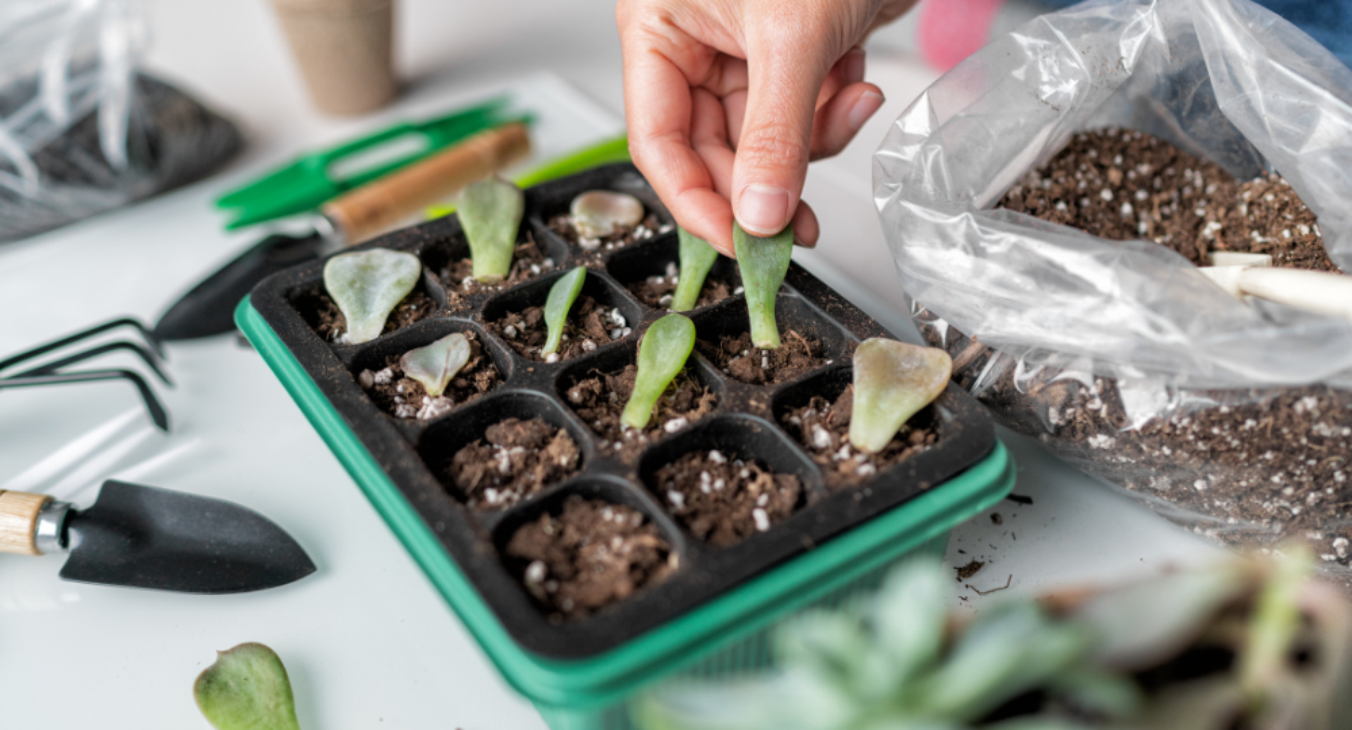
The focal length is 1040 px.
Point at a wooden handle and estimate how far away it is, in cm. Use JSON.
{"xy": [426, 181], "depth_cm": 41.5}
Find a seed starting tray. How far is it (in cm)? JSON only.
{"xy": [546, 403], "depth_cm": 27.3}
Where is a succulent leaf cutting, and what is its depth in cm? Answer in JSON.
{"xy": [763, 279], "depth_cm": 28.9}
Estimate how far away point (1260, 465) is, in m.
0.25
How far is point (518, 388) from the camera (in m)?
0.27
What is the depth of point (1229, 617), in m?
0.17
